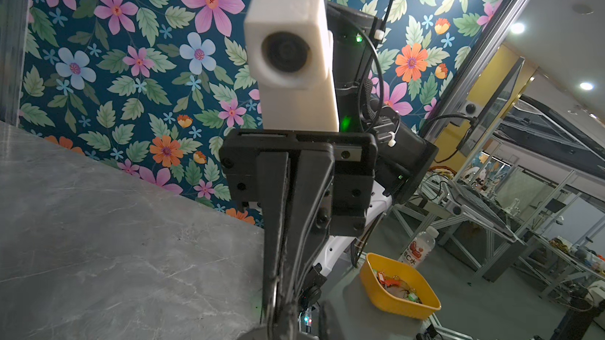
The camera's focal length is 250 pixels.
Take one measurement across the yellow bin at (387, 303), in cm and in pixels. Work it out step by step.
Physical size ≈ 26.1 cm
Opposite edges: (359, 275), (439, 302)
Size in pixels = √((439 − 359)² + (302 − 275)²) = 84 px
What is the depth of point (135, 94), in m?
0.647
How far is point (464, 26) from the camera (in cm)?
63.4
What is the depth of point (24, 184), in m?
0.485
